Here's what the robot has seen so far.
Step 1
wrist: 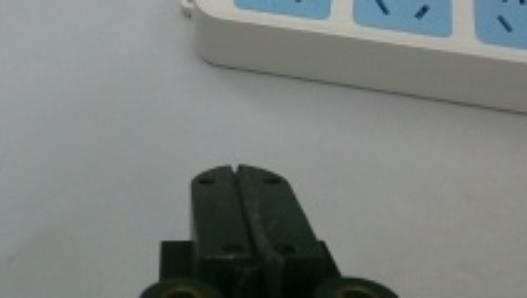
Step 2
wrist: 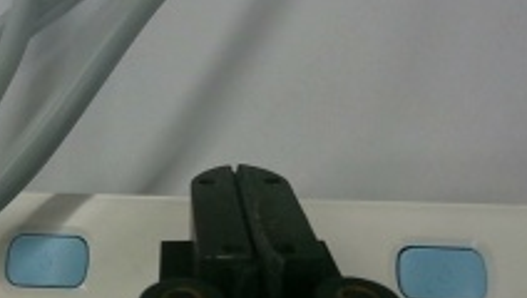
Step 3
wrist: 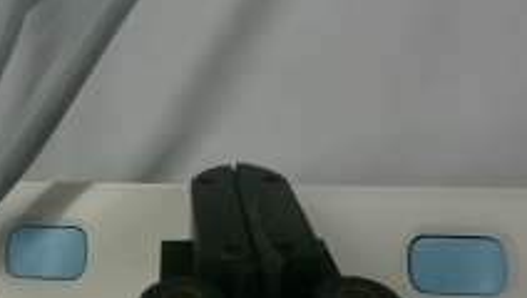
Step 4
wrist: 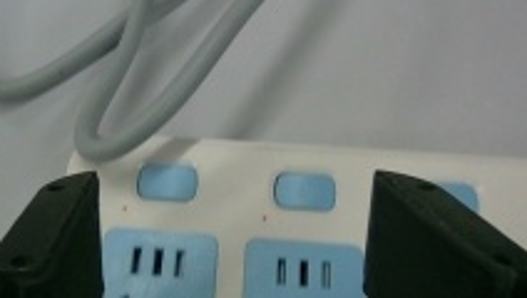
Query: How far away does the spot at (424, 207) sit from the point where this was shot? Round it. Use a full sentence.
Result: The camera sees the spot at (424, 207) at a depth of 9 centimetres.
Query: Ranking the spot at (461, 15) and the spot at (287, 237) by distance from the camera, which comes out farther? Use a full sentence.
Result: In this photo, of the spot at (461, 15) and the spot at (287, 237), the more distant one is the spot at (461, 15).
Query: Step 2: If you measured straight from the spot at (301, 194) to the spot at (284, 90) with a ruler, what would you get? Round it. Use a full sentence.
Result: The direct distance between the spot at (301, 194) and the spot at (284, 90) works out to 3 centimetres.
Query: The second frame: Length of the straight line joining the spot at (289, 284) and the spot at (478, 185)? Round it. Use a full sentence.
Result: Going straight from the spot at (289, 284) to the spot at (478, 185) covers 10 centimetres.
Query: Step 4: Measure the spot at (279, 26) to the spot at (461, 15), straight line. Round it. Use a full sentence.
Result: Measured in 3D, the distance from the spot at (279, 26) to the spot at (461, 15) is 7 centimetres.
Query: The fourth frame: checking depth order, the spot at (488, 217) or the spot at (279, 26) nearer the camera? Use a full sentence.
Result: Weighing the spot at (488, 217) against the spot at (279, 26) for camera distance, the nearer is the spot at (488, 217).
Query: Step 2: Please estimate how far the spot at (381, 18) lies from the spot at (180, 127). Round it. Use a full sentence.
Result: The straight-line distance between the spot at (381, 18) and the spot at (180, 127) is 7 centimetres.
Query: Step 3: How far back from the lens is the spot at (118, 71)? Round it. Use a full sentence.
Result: The spot at (118, 71) appears at a camera distance of 15 centimetres.
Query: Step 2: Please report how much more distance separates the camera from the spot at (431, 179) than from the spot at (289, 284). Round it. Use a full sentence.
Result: The depth offset of the spot at (431, 179) relative to the spot at (289, 284) is 8 centimetres.
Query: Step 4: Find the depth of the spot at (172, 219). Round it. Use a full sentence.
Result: The camera is separated from the spot at (172, 219) by 16 centimetres.
